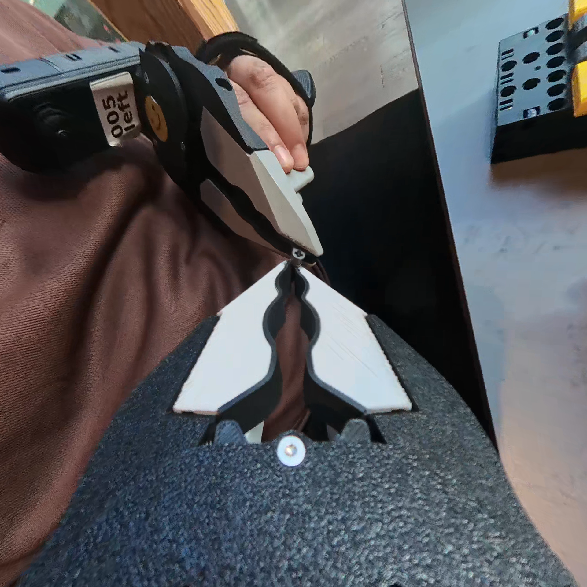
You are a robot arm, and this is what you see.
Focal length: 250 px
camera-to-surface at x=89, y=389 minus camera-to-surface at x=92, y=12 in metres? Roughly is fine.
-2.49

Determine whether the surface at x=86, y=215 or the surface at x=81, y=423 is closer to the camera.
surface at x=81, y=423

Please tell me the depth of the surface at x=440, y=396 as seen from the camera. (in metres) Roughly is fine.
0.07

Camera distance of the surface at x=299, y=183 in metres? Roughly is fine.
0.16

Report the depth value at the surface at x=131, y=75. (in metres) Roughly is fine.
0.15

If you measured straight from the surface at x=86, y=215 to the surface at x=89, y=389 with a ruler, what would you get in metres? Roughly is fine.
0.11

